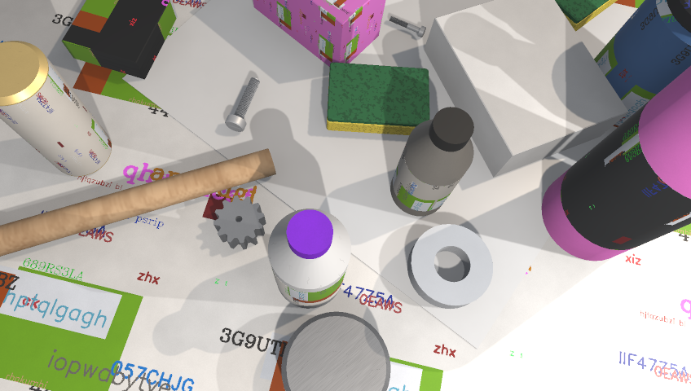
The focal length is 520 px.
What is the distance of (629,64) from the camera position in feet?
1.510

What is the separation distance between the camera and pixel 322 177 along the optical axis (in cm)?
48.9

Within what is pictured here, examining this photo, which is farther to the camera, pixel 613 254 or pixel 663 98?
pixel 613 254

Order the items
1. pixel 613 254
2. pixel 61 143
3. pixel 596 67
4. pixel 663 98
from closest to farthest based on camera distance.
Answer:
pixel 663 98 → pixel 61 143 → pixel 613 254 → pixel 596 67

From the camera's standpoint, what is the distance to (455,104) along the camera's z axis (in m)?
0.521

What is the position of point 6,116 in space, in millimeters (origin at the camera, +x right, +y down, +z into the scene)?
(-240, -56, 366)

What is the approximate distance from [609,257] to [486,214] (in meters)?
0.117

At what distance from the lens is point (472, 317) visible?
0.452 meters

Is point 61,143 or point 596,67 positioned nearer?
point 61,143

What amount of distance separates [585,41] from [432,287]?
334mm

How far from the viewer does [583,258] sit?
0.476 metres

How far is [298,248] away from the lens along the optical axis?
0.328m

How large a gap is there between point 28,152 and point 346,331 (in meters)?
0.336

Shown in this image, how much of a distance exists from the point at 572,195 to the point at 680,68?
0.137 metres

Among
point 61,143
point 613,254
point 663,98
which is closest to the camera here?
point 663,98

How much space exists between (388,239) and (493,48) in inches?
8.17

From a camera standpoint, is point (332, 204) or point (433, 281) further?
point (332, 204)

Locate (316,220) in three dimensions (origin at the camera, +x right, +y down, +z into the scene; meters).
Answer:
(-0.019, 0.016, 0.335)

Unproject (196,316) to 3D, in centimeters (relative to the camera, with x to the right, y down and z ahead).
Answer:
(-12.6, 10.2, 43.8)

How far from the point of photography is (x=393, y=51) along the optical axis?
1.786 ft

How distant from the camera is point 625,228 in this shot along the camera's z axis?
1.306 feet

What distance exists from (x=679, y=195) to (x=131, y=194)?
41.5 cm

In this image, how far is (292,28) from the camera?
20.77 inches
